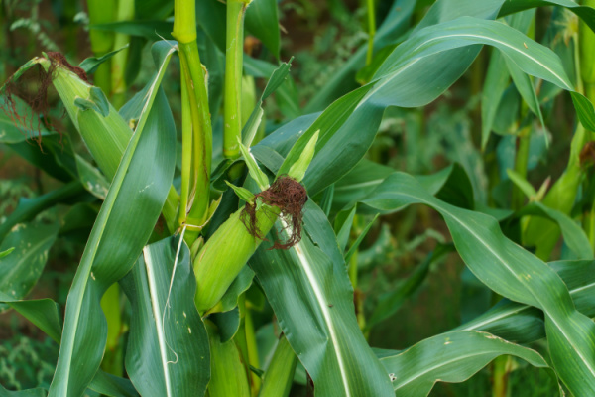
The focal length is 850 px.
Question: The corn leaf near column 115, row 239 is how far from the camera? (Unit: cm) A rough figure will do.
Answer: Roughly 94 cm.

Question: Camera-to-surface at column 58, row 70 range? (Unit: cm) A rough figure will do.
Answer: Roughly 95 cm.

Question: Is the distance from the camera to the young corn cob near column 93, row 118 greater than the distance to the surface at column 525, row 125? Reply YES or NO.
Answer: NO.

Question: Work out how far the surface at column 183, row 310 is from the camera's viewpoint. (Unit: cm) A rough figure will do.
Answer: Roughly 96 cm.

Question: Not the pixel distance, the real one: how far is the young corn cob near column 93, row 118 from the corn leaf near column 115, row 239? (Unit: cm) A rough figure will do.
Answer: Roughly 14 cm.

